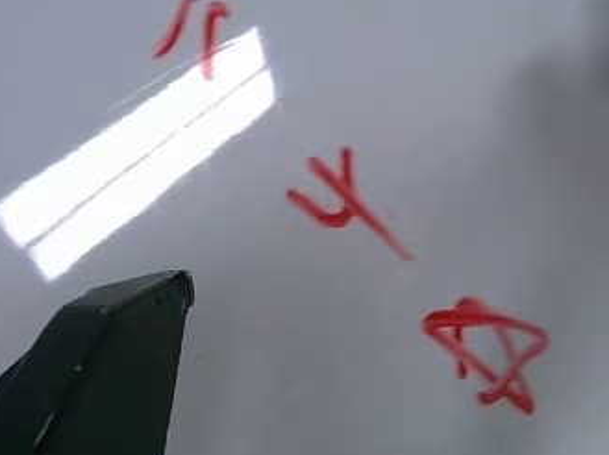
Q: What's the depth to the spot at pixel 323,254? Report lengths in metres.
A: 0.175 m.
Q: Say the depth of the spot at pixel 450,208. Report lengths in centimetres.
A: 19.5 cm.
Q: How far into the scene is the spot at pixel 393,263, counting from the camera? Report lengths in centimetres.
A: 18.3 cm.
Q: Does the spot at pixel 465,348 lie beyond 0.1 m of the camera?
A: Yes.
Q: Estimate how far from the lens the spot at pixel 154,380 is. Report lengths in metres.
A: 0.089 m.
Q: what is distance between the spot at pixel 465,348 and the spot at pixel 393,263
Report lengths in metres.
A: 0.029 m.
